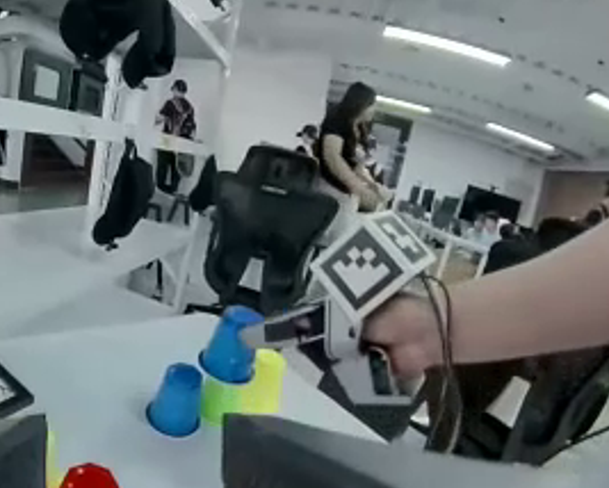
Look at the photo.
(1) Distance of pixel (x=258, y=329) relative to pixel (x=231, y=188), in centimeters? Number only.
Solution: 118.0
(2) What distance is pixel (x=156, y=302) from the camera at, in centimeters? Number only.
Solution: 169.2
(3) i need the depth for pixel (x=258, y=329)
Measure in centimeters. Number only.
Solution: 35.8
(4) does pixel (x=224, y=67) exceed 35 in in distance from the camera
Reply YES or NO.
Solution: YES
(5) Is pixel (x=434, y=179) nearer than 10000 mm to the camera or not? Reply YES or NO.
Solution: YES
